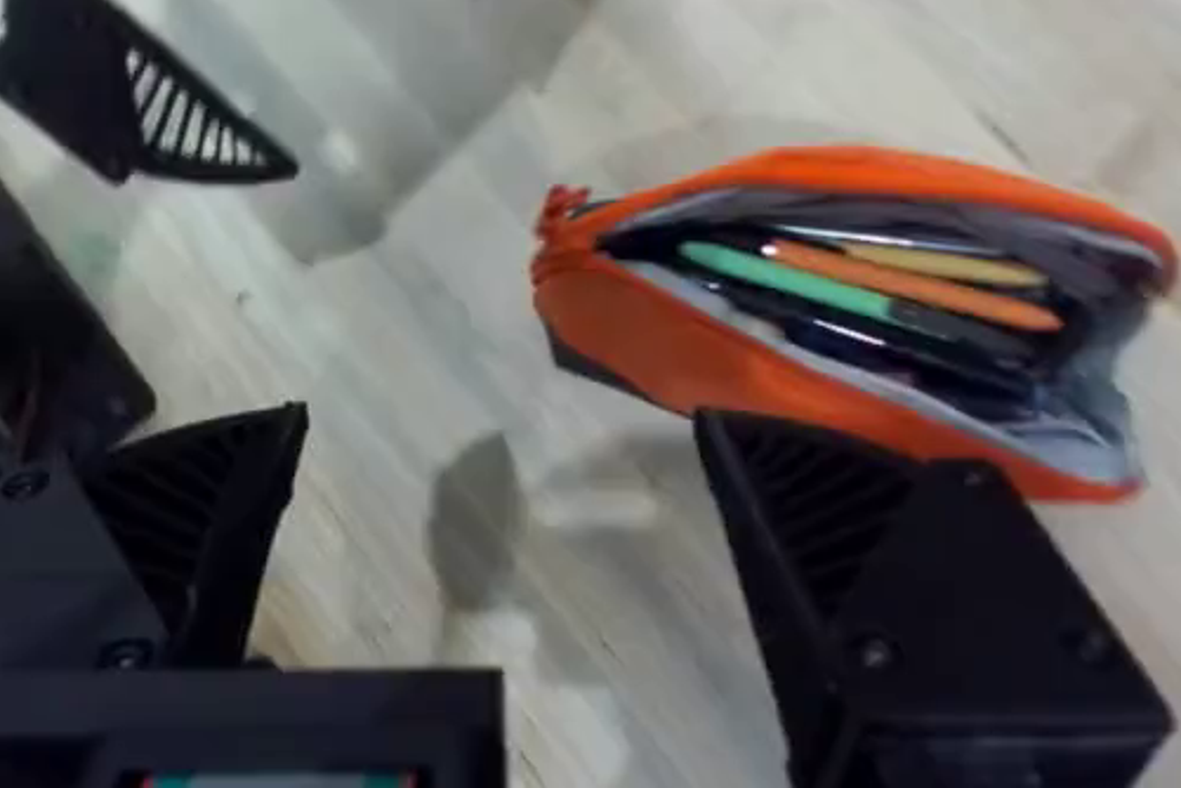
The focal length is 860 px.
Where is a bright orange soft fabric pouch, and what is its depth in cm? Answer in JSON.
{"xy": [696, 364], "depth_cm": 33.3}
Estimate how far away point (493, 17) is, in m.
0.418
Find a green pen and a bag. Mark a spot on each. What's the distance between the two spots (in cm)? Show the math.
Green pen: at (727, 260), depth ≈ 34.1 cm
Bag: at (946, 378), depth ≈ 33.4 cm
Offset in the image plane ≈ 9.5 cm
Depth offset = 34.1 − 33.4 = 0.7 cm
Straight-line distance = √(offset in the image plane² + depth offset²) = √(9.5² + 0.7²) = 9.5 cm
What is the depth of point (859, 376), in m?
0.295
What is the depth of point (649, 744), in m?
0.382
